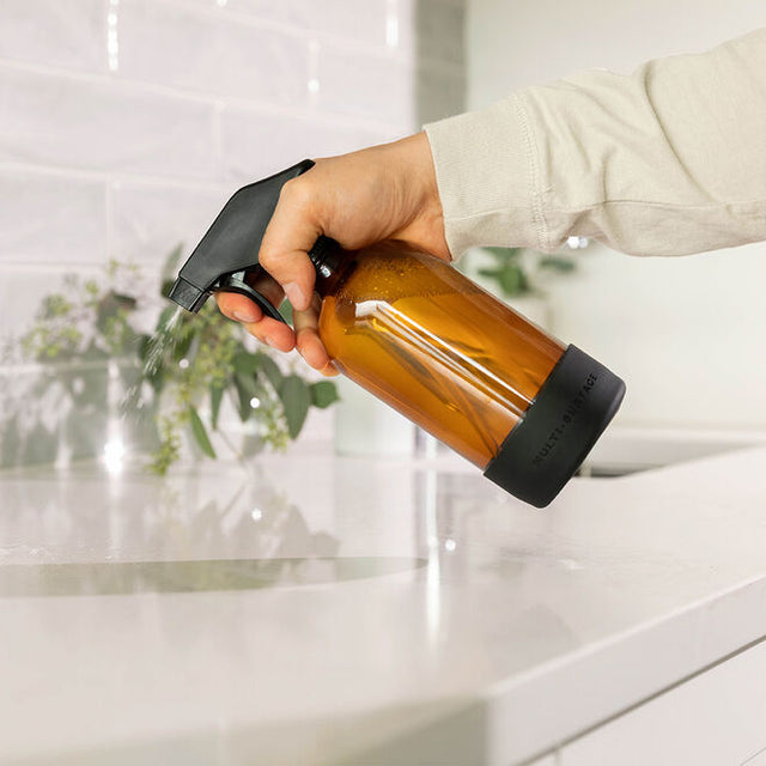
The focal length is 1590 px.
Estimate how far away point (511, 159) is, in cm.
79.4
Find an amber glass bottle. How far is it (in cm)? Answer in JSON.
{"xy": [427, 347], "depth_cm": 75.2}
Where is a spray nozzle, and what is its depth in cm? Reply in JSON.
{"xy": [233, 245], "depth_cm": 76.2}
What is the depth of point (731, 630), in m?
0.70
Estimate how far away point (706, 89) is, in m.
0.80
